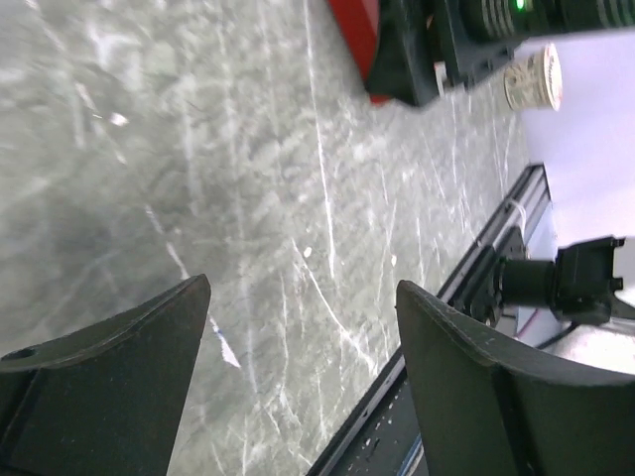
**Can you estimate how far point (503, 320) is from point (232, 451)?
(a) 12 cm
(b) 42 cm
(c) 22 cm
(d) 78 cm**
(b)

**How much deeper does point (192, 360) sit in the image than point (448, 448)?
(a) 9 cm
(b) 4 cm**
(b)

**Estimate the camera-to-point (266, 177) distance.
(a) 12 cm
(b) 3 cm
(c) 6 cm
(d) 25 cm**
(d)

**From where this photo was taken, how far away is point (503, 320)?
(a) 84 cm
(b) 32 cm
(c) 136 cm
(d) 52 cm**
(d)

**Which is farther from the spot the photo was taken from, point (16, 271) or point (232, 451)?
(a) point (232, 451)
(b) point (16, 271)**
(a)

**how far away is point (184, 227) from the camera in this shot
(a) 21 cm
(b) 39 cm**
(a)

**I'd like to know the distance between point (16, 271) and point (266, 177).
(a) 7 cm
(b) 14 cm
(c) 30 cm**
(b)

